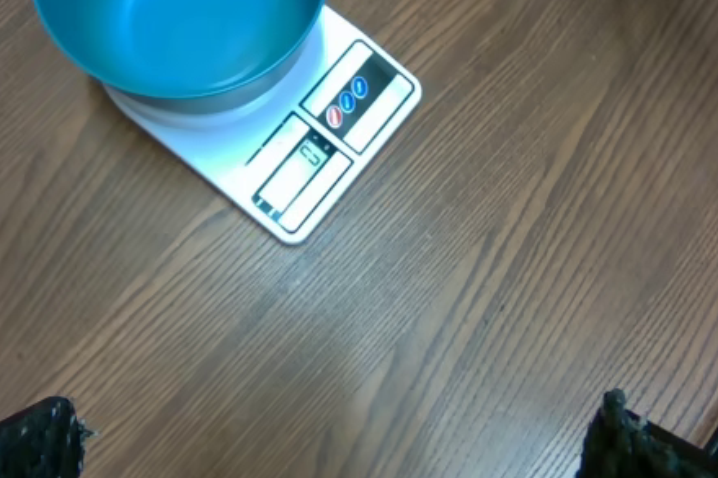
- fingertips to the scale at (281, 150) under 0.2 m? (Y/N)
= N
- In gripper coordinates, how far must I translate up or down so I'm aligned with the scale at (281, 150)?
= 0.032 m down
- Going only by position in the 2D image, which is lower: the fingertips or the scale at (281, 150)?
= the fingertips
